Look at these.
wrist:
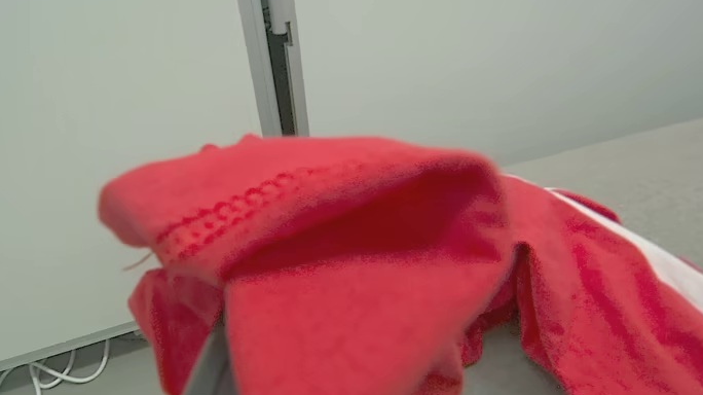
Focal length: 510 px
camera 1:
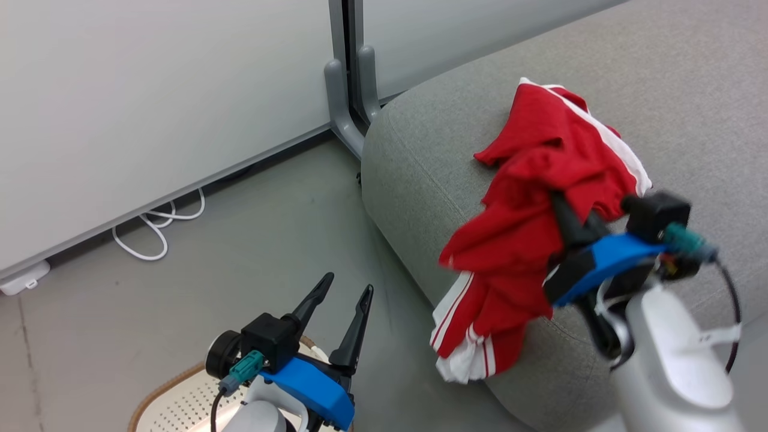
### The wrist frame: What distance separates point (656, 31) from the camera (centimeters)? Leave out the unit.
94.3

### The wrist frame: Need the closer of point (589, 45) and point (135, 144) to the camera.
point (135, 144)

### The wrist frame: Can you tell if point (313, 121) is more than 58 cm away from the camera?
Yes

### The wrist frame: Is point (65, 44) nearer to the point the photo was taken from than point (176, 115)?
Yes

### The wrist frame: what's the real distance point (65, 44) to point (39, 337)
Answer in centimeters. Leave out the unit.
47.2

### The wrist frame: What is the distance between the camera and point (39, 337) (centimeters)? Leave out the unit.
75.4

